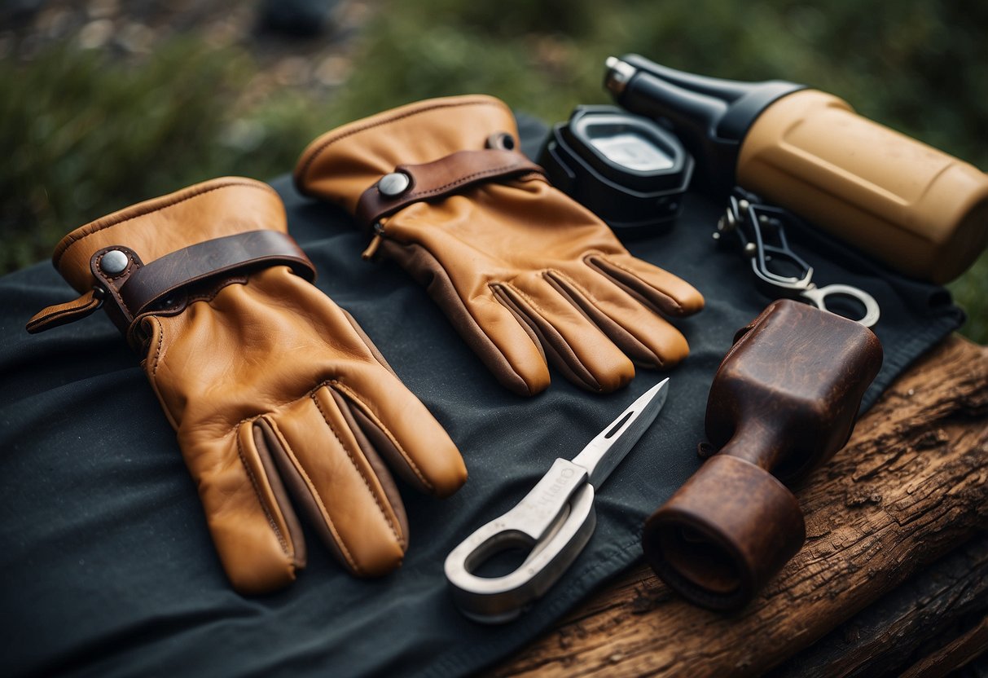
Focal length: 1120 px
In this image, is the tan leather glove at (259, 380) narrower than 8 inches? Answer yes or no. yes
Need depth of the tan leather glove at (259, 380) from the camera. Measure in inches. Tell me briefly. The distance between the lens and the tan leather glove at (259, 380) is 21.7 inches.
